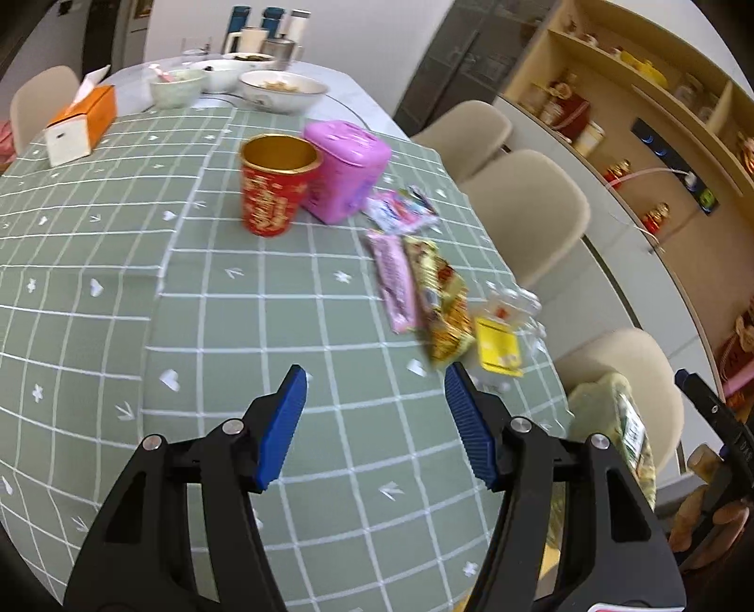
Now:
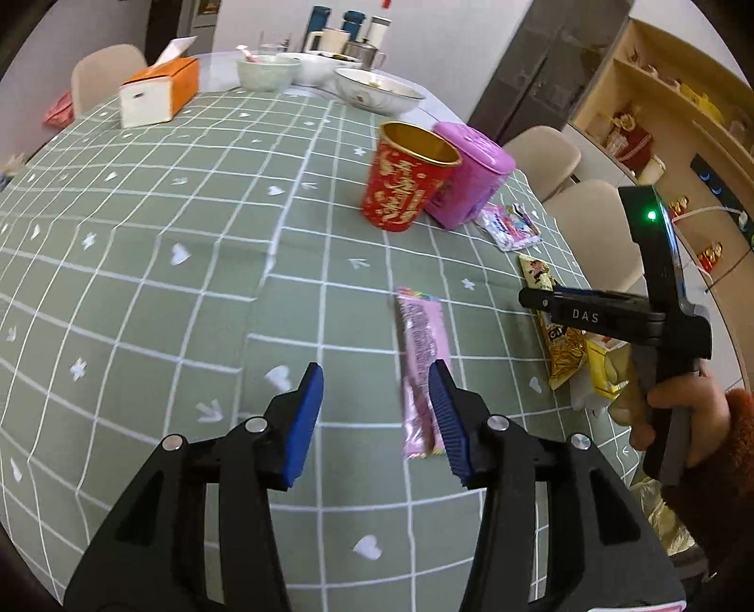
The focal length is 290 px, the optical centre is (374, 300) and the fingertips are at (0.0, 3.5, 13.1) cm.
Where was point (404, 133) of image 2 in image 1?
[261, 148]
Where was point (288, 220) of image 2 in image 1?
[177, 242]
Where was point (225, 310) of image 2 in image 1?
[130, 329]
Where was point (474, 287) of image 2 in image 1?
[349, 279]
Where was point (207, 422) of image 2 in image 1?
[124, 421]
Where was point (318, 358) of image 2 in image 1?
[198, 361]
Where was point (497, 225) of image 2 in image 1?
[387, 211]
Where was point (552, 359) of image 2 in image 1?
[432, 341]
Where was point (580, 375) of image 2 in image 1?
[470, 353]
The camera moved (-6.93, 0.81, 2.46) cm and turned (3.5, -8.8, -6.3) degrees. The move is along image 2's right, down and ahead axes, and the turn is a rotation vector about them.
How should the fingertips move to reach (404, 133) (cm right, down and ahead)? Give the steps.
Match in image 1: (261, 148)
Lens distortion: too large to triangulate
Depth ~ 22.1 cm
Right of the camera ~ 2.6 cm
Down from the camera ~ -14.5 cm
Offset = (right, down, depth) - fingertips = (2.6, -14.5, 22.1) - (0.0, 3.5, 13.1) = (2.6, -18.0, 9.0) cm
Is that point where the fingertips would close? no
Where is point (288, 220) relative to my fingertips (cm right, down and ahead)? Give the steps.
Match in image 1: (177, 242)
Lens distortion: too large to triangulate
Depth ~ 22.1 cm
Right of the camera ~ -7.0 cm
Down from the camera ~ -6.5 cm
Offset = (right, down, depth) - fingertips = (-7.0, -6.5, 22.1) - (0.0, 3.5, 13.1) = (-7.0, -10.0, 9.0) cm
Is that point where the fingertips would close? no
